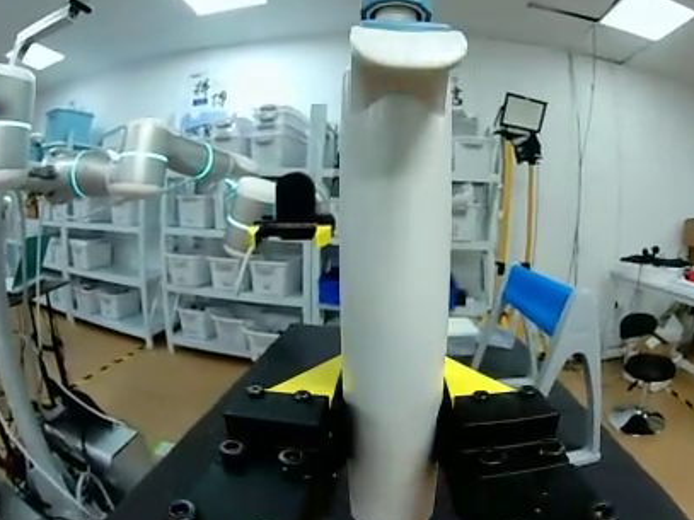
Pixel (689, 326) is at a depth of 1.97 meters.
From the lens, pixel (227, 166) is about 0.97 meters away.
distance from pixel (640, 123) to pixel (423, 360) is roughly 3.57 meters
Relative to the camera, pixel (476, 80) sits at a depth of 2.46 meters.
Between pixel (423, 360) and pixel (225, 350), the one that lies farther from the camera is pixel (225, 350).
Out of pixel (116, 234) and pixel (640, 123), the one further from the camera is pixel (116, 234).
distance from pixel (225, 350) to pixel (689, 326) is roughly 3.77 meters
